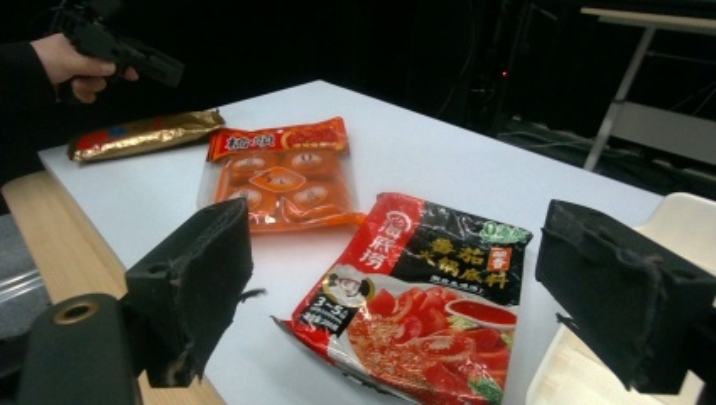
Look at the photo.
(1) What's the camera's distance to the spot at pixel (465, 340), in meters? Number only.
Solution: 0.24
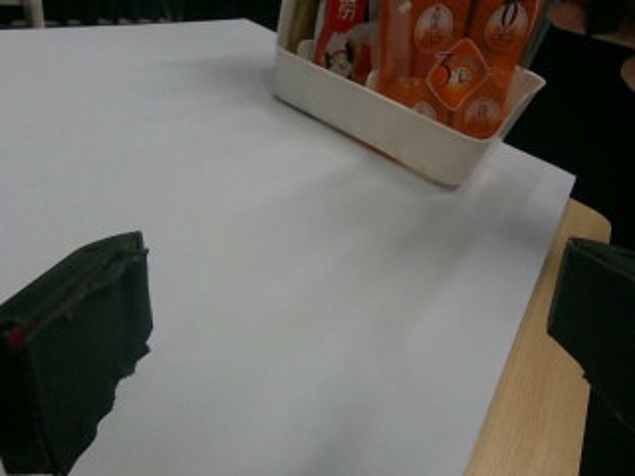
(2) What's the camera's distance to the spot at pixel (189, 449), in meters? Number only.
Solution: 0.16
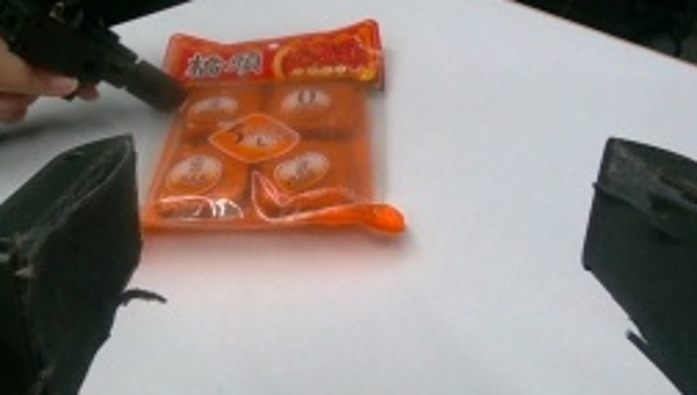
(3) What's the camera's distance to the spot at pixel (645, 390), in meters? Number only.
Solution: 0.28
